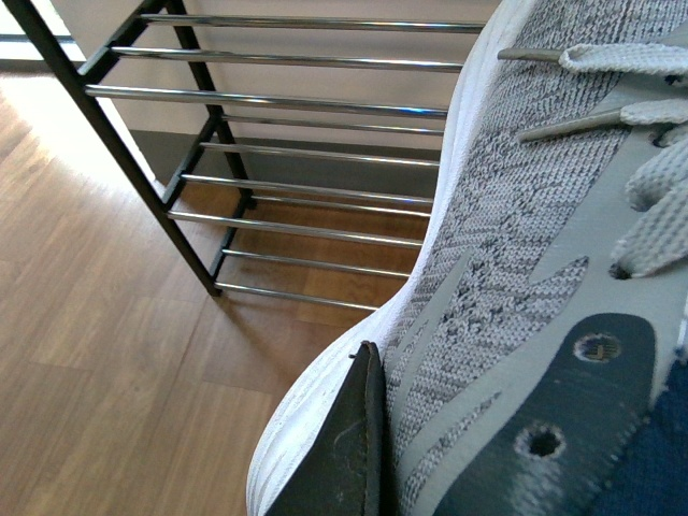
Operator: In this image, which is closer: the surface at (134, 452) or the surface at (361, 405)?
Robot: The surface at (361, 405)
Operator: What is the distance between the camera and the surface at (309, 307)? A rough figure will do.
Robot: 69 centimetres
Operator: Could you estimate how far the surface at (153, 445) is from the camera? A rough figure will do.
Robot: 60 centimetres
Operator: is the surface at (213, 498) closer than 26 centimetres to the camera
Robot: No
